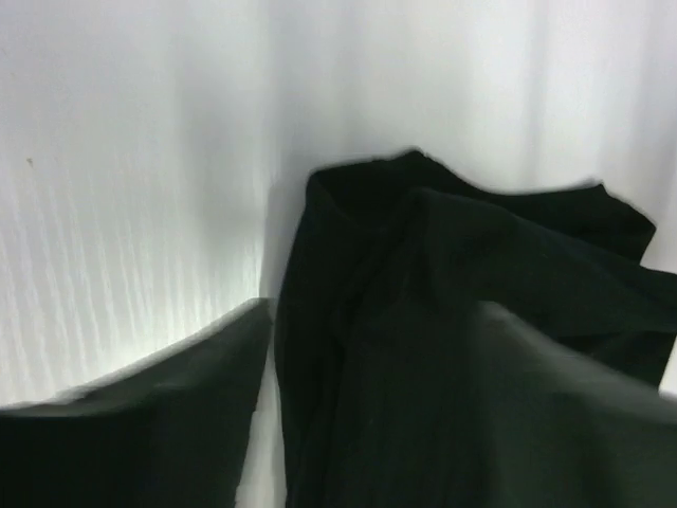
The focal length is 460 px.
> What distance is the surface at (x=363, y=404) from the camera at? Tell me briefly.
From the viewpoint of this photo, the surface at (x=363, y=404) is 230 mm away.
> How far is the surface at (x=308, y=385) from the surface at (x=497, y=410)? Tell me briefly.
The distance from the surface at (x=308, y=385) to the surface at (x=497, y=410) is 125 mm.
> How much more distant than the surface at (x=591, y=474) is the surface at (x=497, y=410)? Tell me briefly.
In this image, the surface at (x=497, y=410) is behind the surface at (x=591, y=474) by roughly 48 mm.
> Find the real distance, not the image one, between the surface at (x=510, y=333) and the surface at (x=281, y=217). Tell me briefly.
distance from the surface at (x=510, y=333) to the surface at (x=281, y=217) is roughly 123 mm
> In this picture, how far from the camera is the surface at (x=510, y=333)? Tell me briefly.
Seen from the camera, the surface at (x=510, y=333) lies at a depth of 109 mm.
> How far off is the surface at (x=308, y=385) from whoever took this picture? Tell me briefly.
The surface at (x=308, y=385) lies at roughly 221 mm from the camera.
